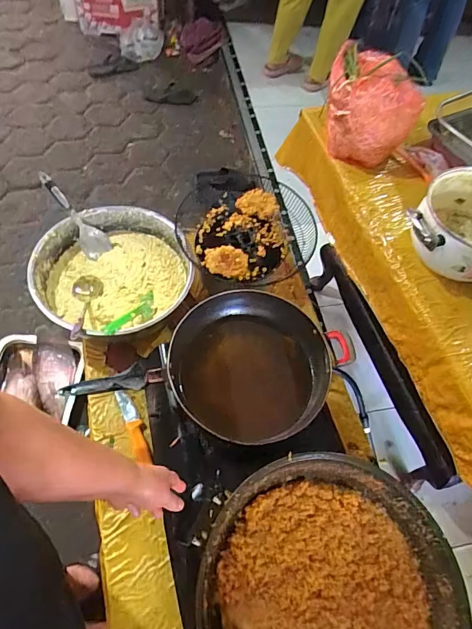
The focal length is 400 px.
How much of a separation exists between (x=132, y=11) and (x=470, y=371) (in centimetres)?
238.9

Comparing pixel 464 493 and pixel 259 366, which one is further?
pixel 464 493

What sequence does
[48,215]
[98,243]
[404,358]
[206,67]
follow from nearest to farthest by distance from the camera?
[404,358] < [98,243] < [48,215] < [206,67]

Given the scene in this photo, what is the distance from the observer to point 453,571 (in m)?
0.64

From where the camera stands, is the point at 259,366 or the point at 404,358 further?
the point at 259,366

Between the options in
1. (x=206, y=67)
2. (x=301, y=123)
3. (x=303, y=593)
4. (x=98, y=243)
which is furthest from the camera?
(x=206, y=67)

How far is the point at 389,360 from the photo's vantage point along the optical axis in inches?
41.50

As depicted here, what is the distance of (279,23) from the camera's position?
200.0cm

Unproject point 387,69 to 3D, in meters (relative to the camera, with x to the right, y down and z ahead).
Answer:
(0.309, -0.502, 0.824)

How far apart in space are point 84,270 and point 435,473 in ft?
3.46

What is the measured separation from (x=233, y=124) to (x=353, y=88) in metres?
1.33

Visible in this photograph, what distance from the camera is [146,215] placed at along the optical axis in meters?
1.07

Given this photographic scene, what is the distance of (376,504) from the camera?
705 mm

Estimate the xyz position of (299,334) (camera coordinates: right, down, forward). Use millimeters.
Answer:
(141, 45, 891)

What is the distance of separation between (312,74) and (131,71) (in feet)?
3.08

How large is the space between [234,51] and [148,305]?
179.1 centimetres

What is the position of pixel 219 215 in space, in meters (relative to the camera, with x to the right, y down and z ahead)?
(-0.045, -0.261, 1.064)

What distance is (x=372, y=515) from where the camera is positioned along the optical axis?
69.5 cm

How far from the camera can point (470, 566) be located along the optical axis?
1.07 meters

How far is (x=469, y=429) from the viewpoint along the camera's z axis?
0.65 meters

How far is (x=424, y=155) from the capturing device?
83.8cm

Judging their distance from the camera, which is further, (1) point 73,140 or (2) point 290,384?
(1) point 73,140

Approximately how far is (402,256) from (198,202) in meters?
1.19
